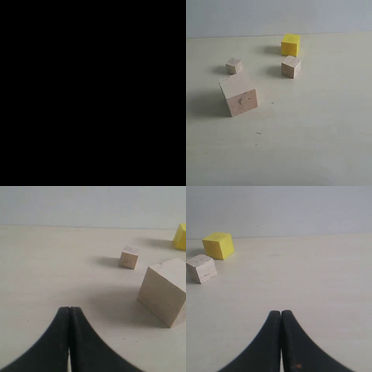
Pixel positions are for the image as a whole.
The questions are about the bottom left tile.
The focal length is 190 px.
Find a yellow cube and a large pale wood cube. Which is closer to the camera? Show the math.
Yellow cube: pixel (184, 237), depth ~ 54.3 cm
Large pale wood cube: pixel (168, 291), depth ~ 31.5 cm
Comparison: 31.5 < 54.3
Closer: large pale wood cube
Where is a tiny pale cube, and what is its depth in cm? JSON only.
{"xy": [128, 256], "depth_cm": 46.0}
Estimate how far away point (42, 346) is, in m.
0.07
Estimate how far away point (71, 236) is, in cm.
60.6
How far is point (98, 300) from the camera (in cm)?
37.7
